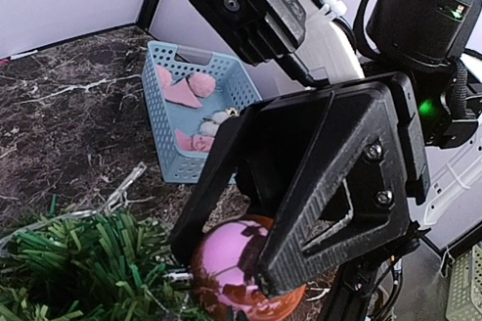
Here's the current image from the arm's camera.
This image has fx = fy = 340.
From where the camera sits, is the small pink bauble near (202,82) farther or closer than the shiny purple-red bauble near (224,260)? Farther
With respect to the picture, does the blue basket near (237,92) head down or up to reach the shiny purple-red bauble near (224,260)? Down
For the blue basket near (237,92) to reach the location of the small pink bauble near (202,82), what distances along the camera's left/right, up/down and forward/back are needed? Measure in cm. 7.3 cm to the left, 1.7 cm up, 1.5 cm back
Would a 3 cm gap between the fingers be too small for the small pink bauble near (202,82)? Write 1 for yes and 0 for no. 1
